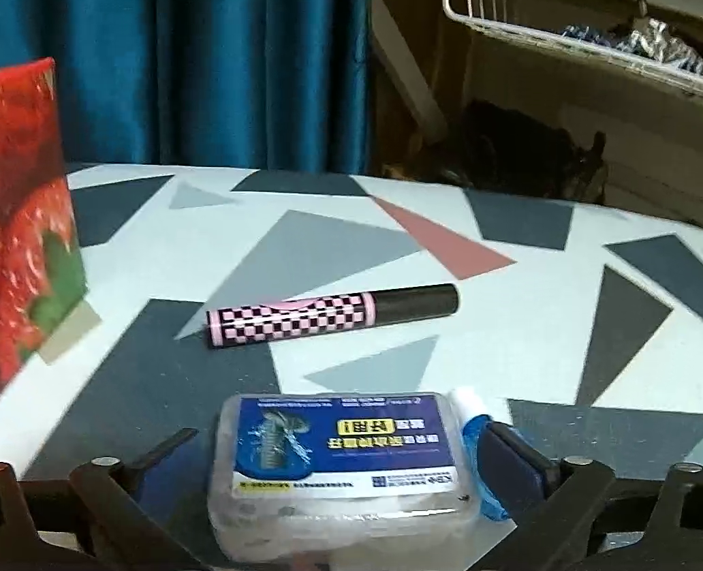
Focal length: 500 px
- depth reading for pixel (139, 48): 43.3 cm.
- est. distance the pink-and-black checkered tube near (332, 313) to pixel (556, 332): 12.2 cm.
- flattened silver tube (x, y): Not found.
